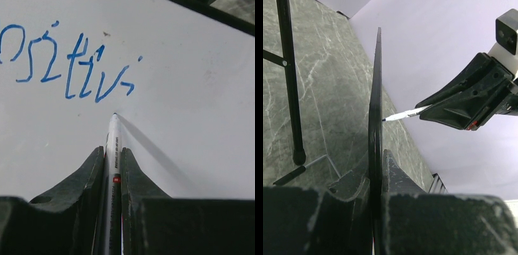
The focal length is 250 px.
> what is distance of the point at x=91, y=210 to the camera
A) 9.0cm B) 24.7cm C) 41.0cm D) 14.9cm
A
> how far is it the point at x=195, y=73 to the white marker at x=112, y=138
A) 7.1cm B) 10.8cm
A
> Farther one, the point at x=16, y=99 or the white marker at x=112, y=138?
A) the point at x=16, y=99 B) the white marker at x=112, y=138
A
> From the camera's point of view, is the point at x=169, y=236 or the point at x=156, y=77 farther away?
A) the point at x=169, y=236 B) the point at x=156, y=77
B
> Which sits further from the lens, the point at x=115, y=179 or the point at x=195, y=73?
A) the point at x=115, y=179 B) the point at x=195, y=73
B
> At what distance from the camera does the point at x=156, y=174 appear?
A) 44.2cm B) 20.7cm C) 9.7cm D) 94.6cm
B
